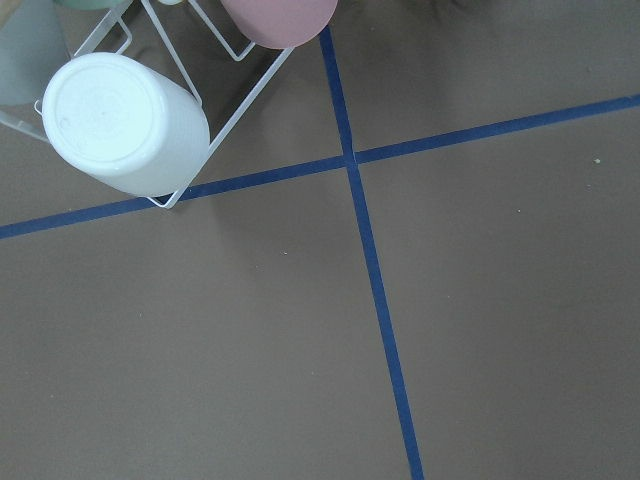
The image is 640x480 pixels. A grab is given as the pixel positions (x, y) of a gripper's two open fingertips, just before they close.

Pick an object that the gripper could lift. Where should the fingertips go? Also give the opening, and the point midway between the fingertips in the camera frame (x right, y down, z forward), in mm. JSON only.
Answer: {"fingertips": [[93, 197], [174, 61]], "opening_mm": 83, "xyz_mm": [-98, -59, 243]}

